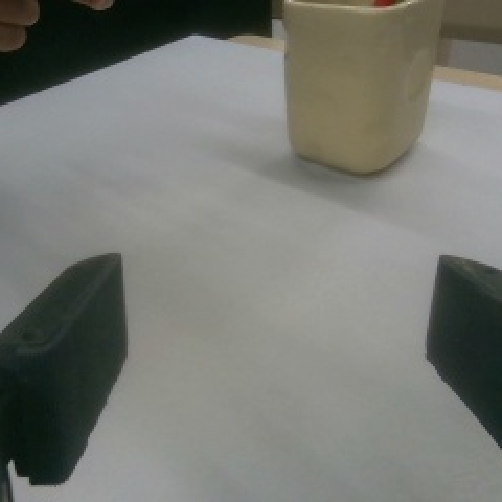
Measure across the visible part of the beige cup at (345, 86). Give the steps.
True size ≈ 9.7 cm
Opposite edges: (287, 86), (429, 86)
Size in the image = 429 - 287 = 142 px
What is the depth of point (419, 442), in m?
0.175
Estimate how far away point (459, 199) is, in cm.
29.4
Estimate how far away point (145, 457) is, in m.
0.180
